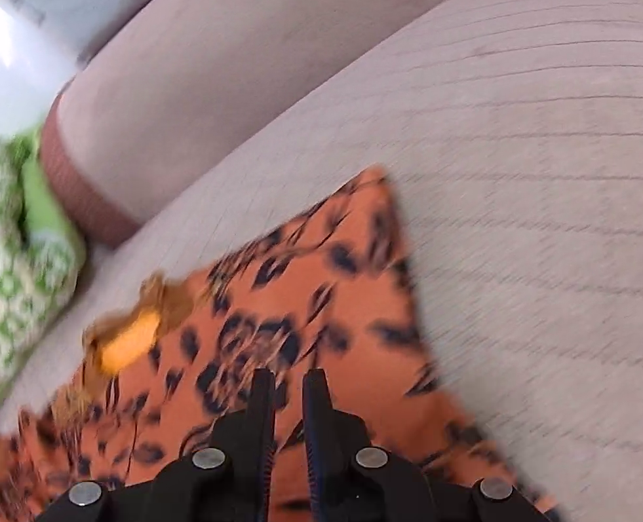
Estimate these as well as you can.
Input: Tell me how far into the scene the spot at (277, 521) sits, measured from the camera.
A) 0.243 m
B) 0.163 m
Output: B) 0.163 m
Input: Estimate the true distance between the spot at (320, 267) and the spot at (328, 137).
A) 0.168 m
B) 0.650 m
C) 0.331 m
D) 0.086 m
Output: A) 0.168 m
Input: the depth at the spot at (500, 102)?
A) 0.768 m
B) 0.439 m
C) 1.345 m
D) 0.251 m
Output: D) 0.251 m
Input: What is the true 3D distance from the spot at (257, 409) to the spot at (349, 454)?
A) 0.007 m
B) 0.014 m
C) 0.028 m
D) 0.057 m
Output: C) 0.028 m
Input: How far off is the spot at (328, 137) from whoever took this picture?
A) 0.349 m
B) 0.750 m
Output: A) 0.349 m
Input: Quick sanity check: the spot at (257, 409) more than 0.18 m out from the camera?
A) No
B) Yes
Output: A) No
